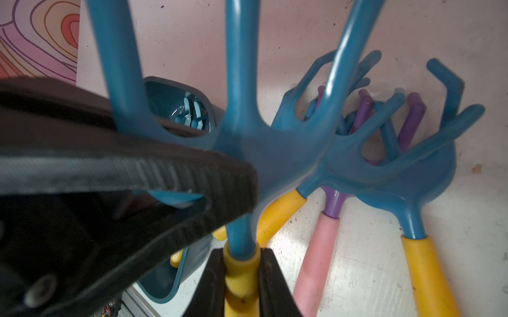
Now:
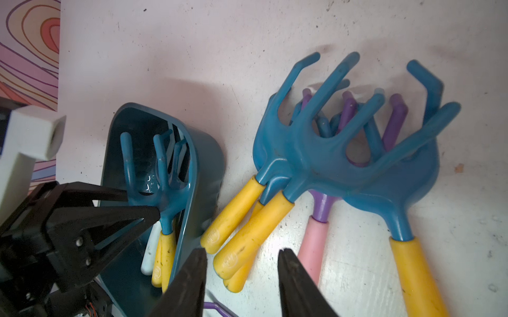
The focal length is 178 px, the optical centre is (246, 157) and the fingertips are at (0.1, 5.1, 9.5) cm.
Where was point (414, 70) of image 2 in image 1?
[434, 69]
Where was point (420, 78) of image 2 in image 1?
[440, 77]
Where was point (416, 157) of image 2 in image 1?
[432, 157]
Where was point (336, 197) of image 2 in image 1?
[348, 194]
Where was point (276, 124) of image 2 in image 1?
[292, 119]
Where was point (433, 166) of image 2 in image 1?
[449, 166]
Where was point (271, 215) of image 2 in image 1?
[283, 209]
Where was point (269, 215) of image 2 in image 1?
[281, 208]
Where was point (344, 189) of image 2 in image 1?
[358, 186]
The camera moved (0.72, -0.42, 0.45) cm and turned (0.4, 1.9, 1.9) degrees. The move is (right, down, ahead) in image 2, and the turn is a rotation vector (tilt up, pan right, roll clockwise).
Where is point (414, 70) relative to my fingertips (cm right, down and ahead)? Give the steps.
In image 1: (434, 69)
Lens distortion: small
With the camera's turn undone = (434, 69) rotated by (-0.4, -1.9, -1.9) degrees = (418, 68)
Shift in x = 418 - 414 = 4 px, too small to triangulate
Depth: about 13.4 cm
Right of the camera: about 12.7 cm
Down from the camera: about -6.2 cm
From the fingertips = (right, down, depth) - fingertips = (12.7, -6.2, 13.4) - (0.1, 5.1, 9.5) = (12.6, -11.3, 3.9) cm
Would the fingertips close on that exact spot? no
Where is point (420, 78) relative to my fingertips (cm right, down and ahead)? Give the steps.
In image 1: (440, 77)
Lens distortion: small
With the camera's turn undone = (440, 77) rotated by (-0.4, -1.9, -1.9) degrees = (424, 75)
Shift in x = 424 - 420 = 4 px, too small to triangulate
Depth: about 13.2 cm
Right of the camera: about 13.0 cm
Down from the camera: about -5.5 cm
From the fingertips = (right, down, depth) - fingertips = (13.0, -5.5, 13.2) - (0.1, 5.1, 9.5) = (12.9, -10.6, 3.7) cm
Would the fingertips close on that exact spot? no
